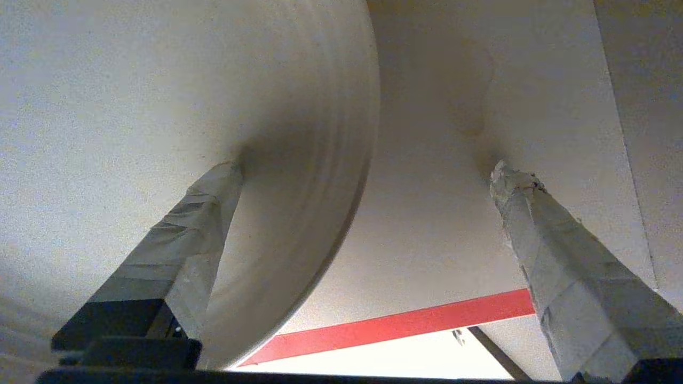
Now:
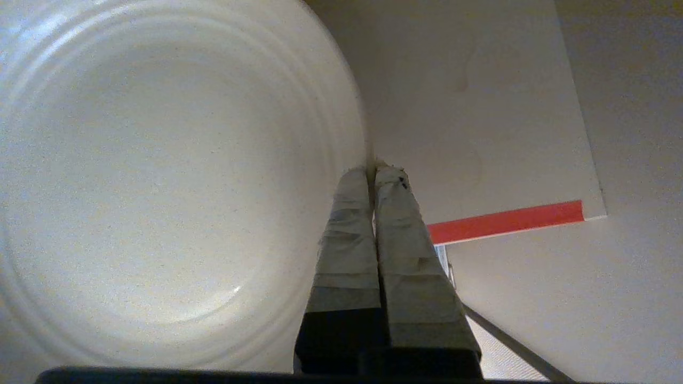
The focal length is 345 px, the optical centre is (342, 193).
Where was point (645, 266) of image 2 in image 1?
out of view
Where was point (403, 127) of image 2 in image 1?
[399, 181]
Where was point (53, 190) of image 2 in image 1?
out of view
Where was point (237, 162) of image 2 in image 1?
hidden
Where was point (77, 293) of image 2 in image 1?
out of view
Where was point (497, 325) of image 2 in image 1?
[502, 353]
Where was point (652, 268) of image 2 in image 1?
out of view
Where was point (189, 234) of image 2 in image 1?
hidden
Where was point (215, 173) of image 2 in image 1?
hidden
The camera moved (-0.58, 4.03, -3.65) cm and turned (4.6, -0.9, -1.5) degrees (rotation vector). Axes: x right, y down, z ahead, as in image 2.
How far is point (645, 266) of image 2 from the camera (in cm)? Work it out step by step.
In image 1: out of view, so can't triangulate
Estimated depth ≈ 13.5 cm
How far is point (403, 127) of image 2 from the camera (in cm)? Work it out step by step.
In image 1: (399, 181)
Lens distortion: small
With the camera's turn undone = (399, 181) rotated by (-4.6, 0.9, 1.5) degrees = (405, 210)
Parallax in y = 210 − 127 = 83 px
Pixels from centre = 210 − 193 = 17 px
Depth = (focal length × move down − pixels from centre × move ahead) ÷ parallax = (345 × 4.03 − 17 × (-3.65)) ÷ 83 = (1390.35 − (-62.05)) ÷ 83 = 1452.4 ÷ 83 = 17.5 cm
